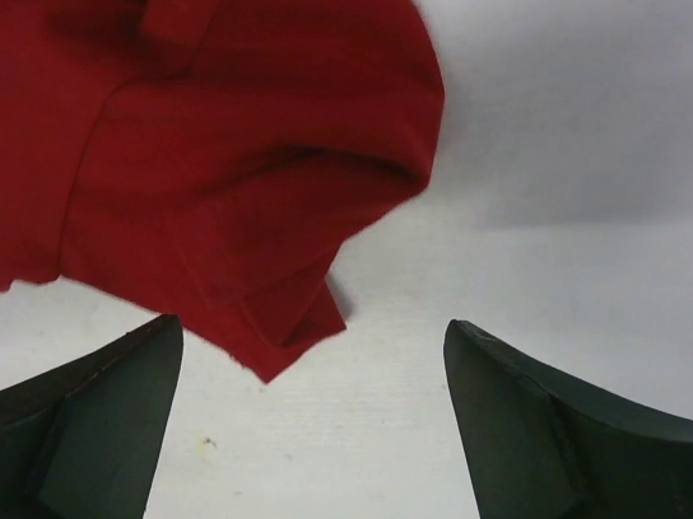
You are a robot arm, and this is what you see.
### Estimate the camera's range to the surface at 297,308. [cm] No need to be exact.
Maybe 19 cm.

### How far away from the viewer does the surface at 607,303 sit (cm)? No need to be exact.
The surface at 607,303 sits about 19 cm away.

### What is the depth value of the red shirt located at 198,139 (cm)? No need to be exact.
Around 17 cm.

